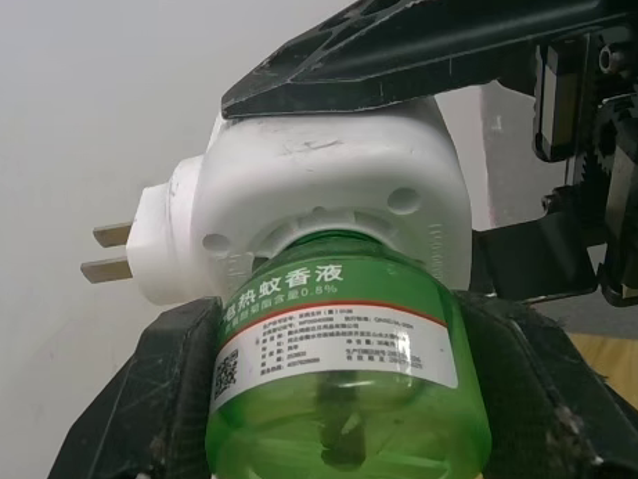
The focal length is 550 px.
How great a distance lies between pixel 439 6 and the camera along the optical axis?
9.0 cm

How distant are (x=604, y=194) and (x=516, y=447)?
72 mm

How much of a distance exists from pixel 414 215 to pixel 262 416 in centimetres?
4.4

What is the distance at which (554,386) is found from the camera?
0.064 metres

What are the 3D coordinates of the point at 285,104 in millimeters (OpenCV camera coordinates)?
(-6, -23, 95)

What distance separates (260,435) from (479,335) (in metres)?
0.035

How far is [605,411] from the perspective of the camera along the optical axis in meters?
0.063

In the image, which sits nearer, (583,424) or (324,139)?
(583,424)

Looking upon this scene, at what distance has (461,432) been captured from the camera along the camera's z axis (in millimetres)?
69

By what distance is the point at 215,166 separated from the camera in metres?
0.095

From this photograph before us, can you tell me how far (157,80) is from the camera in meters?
0.238

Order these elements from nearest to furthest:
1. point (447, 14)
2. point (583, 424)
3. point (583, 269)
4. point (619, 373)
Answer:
point (583, 424)
point (447, 14)
point (583, 269)
point (619, 373)

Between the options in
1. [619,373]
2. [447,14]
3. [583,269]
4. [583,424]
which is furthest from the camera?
[619,373]

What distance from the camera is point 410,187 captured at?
92 mm

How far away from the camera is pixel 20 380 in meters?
0.189

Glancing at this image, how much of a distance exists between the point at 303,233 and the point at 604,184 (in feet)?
0.224

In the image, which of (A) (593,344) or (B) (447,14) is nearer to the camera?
(B) (447,14)

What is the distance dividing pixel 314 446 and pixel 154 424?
0.022 metres

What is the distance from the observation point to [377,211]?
94mm

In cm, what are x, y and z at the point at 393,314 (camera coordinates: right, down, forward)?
(0.9, 1.0, 7.1)

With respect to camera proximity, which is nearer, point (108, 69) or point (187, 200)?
point (187, 200)

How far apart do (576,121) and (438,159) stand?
0.034 meters

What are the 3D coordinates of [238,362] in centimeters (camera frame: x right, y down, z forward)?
(-1.1, 1.6, 7.3)
